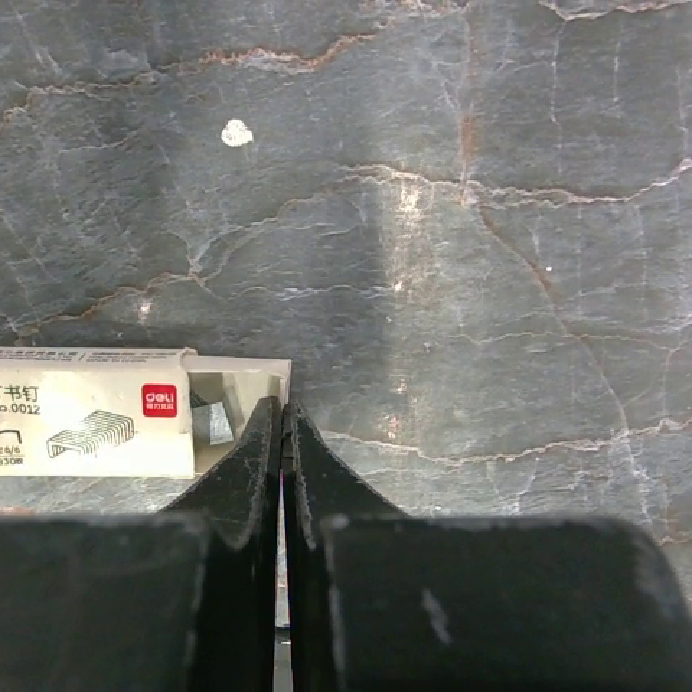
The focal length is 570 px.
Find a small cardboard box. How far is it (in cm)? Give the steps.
Position in the image: (71, 411)
Endpoints: (128, 476), (129, 349)
Apparent size = √((129 - 128)² + (476 - 349)²) = 127 px
Actual size ≈ 3.3 cm
Depth = focal length · actual size / apparent size = 570 · 3.3 / 127 = 14.8 cm
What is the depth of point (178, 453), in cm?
14.9
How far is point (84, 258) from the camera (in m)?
0.14
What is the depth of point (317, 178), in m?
0.14
